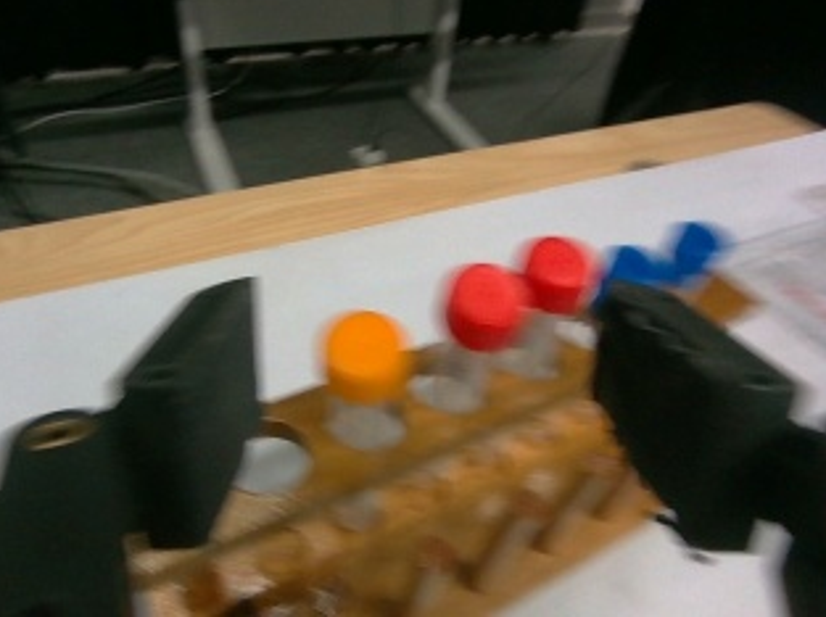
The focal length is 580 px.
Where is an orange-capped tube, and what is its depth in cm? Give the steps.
Location: (368, 367)
Edge pixels: (328, 381), (407, 381)
Size in pixels = 407 - 328 = 79 px
Actual size: about 1.9 cm
Depth = focal length * actual size / size in pixels = 580 * 1.9 / 79 = 13.9 cm
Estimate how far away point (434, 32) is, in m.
1.73
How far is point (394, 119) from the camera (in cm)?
182.2
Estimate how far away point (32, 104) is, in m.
1.71
